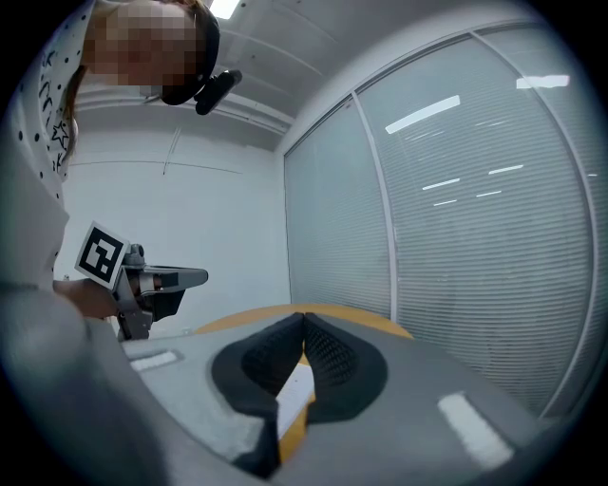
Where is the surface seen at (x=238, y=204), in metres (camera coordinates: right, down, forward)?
(-0.766, -0.429, 1.548)

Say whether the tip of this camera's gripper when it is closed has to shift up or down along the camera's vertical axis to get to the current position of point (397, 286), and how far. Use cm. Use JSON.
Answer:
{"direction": "down", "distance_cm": 19.4}

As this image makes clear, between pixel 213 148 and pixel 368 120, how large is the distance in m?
1.773

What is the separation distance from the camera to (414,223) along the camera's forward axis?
0.637m

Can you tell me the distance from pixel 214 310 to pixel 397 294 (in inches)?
62.61

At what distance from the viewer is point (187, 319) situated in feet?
3.529

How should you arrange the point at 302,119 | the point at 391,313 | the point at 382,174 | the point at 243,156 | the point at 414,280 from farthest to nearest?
1. the point at 243,156
2. the point at 302,119
3. the point at 382,174
4. the point at 391,313
5. the point at 414,280

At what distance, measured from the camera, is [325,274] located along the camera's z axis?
3.728ft

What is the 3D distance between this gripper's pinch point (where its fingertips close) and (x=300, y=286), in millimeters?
1352

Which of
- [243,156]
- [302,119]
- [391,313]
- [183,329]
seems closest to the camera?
[391,313]

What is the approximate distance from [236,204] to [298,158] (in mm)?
890

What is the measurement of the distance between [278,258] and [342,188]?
41.59 inches

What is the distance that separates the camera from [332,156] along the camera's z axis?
1.095 meters

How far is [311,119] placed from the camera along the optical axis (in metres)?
1.296

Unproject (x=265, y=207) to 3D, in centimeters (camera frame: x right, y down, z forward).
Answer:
(-49.1, -42.4, 172.1)

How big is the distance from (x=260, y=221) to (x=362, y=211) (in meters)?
1.189

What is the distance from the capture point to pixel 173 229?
3.707 ft

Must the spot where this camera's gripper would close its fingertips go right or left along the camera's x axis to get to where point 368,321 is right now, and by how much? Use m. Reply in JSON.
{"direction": "right", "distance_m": 0.335}

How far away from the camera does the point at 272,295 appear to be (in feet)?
5.163

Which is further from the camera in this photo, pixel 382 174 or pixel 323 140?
pixel 323 140

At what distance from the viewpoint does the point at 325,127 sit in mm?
1150

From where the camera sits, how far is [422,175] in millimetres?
587

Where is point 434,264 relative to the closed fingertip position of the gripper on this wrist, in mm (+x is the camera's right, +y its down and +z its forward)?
(639, 59, 446)

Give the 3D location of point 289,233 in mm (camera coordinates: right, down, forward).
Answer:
(-174, -93, 1576)

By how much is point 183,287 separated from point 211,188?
1659mm

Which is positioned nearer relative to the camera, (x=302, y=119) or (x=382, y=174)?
(x=382, y=174)

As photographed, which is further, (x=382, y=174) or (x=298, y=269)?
(x=298, y=269)
